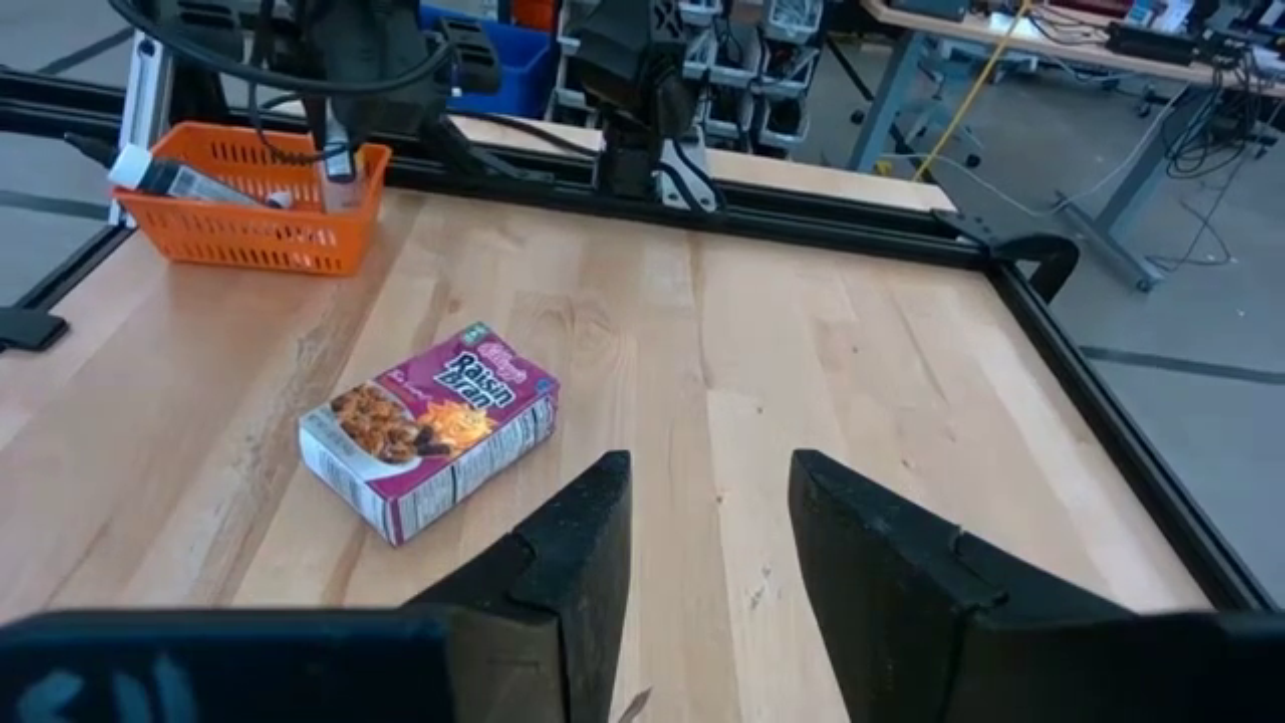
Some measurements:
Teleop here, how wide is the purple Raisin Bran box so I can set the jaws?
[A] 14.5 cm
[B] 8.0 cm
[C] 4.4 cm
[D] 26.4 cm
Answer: [B] 8.0 cm
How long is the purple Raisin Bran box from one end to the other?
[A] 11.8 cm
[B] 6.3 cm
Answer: [A] 11.8 cm
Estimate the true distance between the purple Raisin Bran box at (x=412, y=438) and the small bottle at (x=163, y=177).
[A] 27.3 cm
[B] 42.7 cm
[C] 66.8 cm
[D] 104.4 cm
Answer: [A] 27.3 cm
